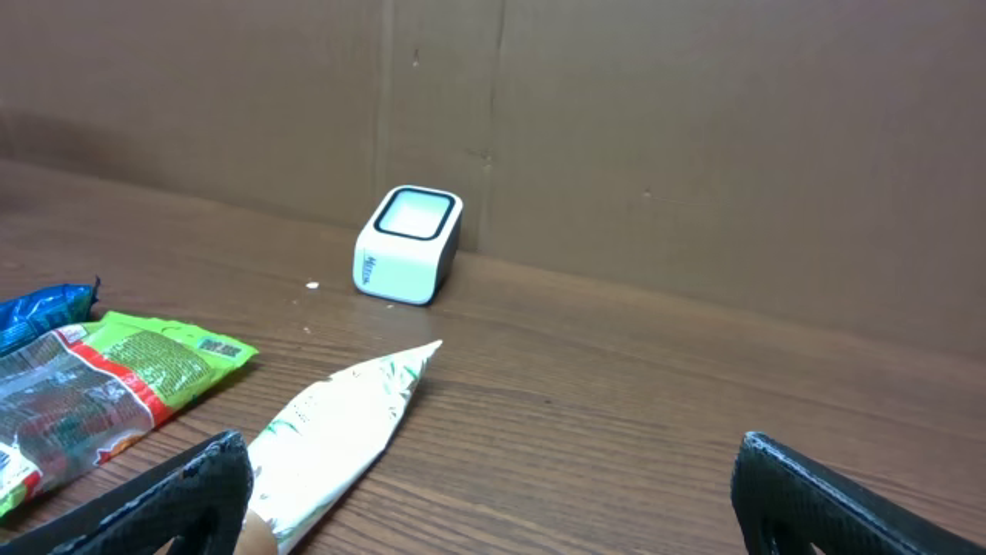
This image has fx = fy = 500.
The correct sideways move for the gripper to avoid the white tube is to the right.
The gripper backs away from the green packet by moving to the right.
